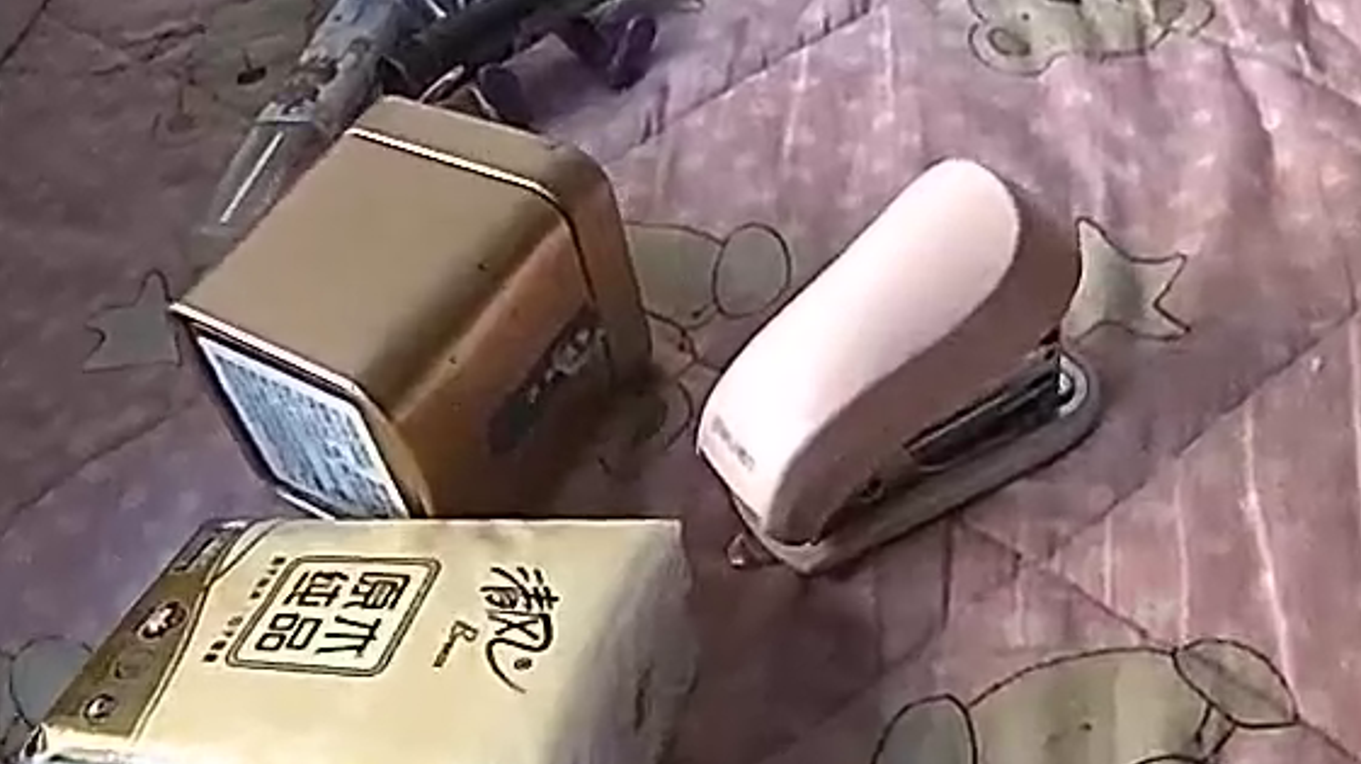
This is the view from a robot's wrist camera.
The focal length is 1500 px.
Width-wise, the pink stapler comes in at 6.0 cm.
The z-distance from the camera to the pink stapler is 19.1 cm.
